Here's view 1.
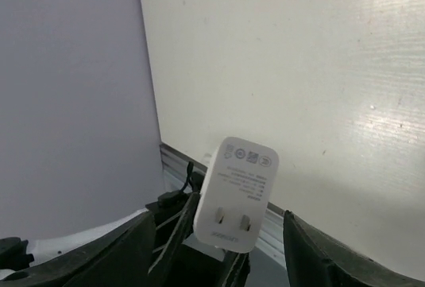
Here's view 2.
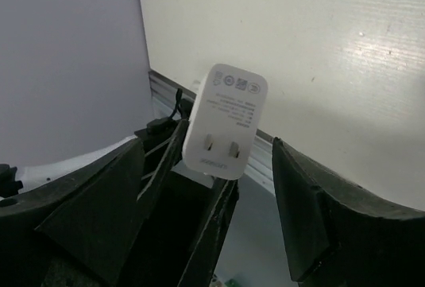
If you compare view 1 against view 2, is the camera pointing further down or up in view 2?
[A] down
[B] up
A
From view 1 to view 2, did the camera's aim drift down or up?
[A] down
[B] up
A
